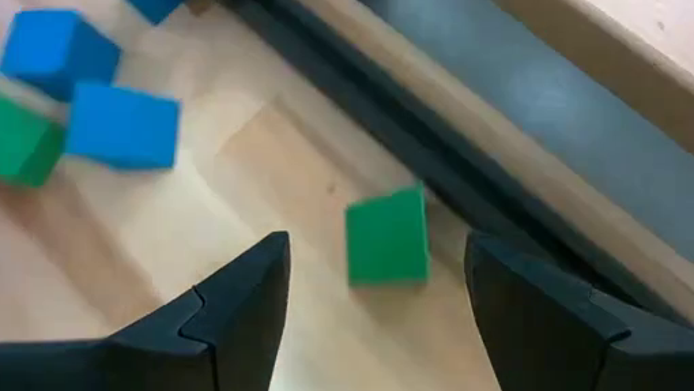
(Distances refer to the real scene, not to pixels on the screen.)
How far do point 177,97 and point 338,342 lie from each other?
128 millimetres

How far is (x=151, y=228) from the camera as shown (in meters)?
0.186

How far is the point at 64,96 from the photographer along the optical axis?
19.8 cm

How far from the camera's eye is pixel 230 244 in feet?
0.587

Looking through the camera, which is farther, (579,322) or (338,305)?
(338,305)

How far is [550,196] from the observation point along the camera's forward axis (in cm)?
15.6

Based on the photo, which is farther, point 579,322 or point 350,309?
point 350,309

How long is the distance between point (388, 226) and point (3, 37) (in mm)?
226

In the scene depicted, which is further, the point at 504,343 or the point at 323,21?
the point at 323,21

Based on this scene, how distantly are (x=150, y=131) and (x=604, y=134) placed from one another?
178 mm

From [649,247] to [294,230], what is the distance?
0.416 ft

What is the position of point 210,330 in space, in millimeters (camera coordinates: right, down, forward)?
(-19, 19, 62)

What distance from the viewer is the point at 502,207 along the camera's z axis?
0.154m

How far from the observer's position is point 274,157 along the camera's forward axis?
0.604 ft

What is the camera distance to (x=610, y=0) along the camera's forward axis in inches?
5.42

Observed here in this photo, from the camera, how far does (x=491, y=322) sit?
0.092m

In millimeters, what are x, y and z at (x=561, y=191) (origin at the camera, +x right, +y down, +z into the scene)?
(77, -2, 157)
